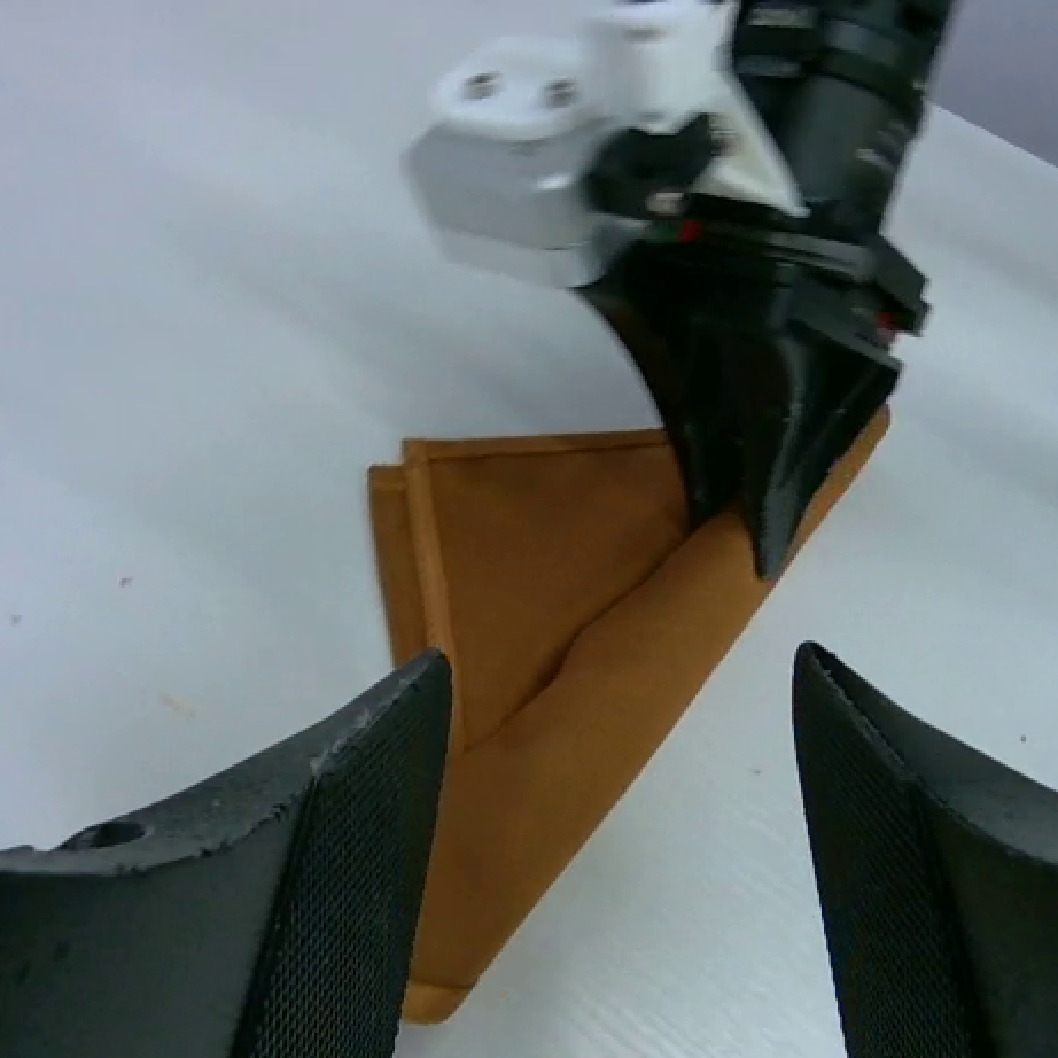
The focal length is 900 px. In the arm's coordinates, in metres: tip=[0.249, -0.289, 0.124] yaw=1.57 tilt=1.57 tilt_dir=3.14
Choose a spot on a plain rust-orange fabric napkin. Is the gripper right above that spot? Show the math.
Plain rust-orange fabric napkin: at (542, 561)
Going straight down, the gripper lands at: (544, 886)
Offset right in the picture ≈ -0.006 m
Offset up in the picture ≈ 0.109 m
Picture right, in the arm's axes = (cos(yaw), sin(yaw)) = (cos(1.57), sin(1.57)) = (0.001, 1.000)
Picture up, in the arm's axes = (-sin(yaw), cos(yaw)) = (-1.000, 0.001)
Move = offset right × picture right + offset up × picture up = -0.006 × (0.001, 1.000) + 0.109 × (-1.000, 0.001) = (-0.109, -0.006) m
Target = tip + move = (0.249, -0.289) + (-0.109, -0.006) = (0.140, -0.295) m
Length of the move = √((-0.109)² + (-0.006)²) = 0.109 m
Lined up (within 0.02 m)? 0.109 ≥ 0.02, so no
